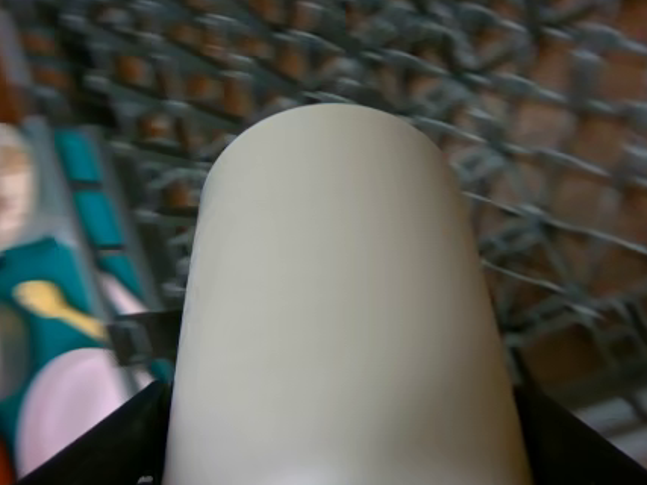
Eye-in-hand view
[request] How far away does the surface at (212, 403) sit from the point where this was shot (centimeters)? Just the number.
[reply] 7.5
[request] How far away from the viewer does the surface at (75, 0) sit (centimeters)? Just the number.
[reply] 42.5
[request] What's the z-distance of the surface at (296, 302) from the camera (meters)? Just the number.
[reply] 0.078
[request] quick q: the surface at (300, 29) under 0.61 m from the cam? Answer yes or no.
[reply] Yes
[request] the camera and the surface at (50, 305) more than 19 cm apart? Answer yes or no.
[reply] Yes
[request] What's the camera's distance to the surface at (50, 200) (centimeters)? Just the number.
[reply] 44.5
